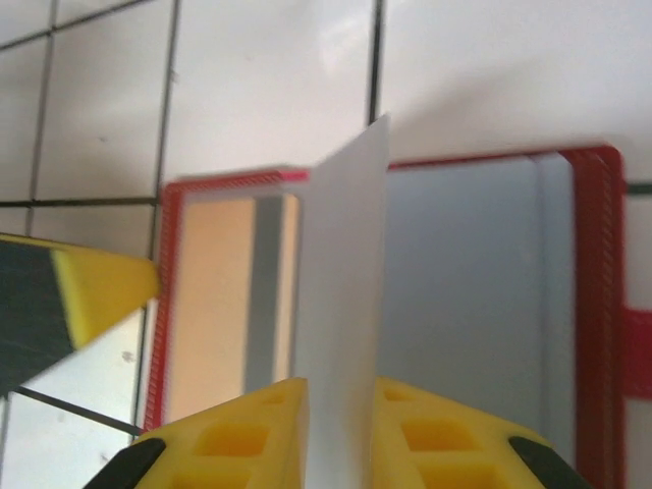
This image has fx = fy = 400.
what is distance of the spot at (x=318, y=169) to the camera
Round it.
0.14 metres
what is distance of the yellow-orange credit card at (x=219, y=295) to the camera
Round it.
0.15 metres
what is distance of the spot at (x=593, y=183) to the camera
Round it.
0.10 metres
what is distance of the spot at (x=611, y=124) to the camera
Round it.
0.10 metres
what is distance of the spot at (x=213, y=115) to the camera
Round it.
0.17 metres
what is distance of the spot at (x=264, y=71) to the camera
Round it.
0.16 metres
Let me know the depth of the spot at (x=94, y=369). Round it.
0.19 metres
